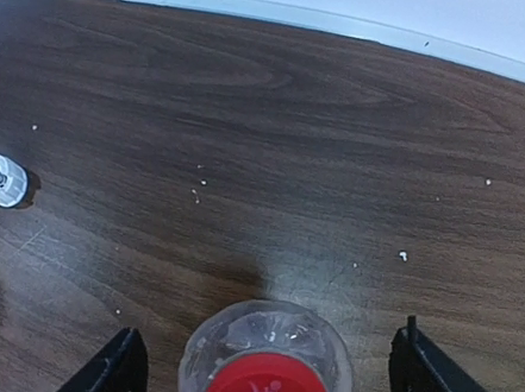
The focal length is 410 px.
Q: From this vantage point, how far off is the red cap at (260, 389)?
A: 7.3cm
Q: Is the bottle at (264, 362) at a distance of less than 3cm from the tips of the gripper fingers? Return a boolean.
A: true
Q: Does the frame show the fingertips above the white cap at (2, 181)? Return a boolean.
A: false
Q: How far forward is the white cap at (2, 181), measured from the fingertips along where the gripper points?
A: 14.5cm
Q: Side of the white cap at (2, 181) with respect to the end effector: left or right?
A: left
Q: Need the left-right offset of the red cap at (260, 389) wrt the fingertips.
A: 0.2cm left
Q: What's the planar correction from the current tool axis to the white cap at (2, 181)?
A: 18.2cm left, 3.7cm down
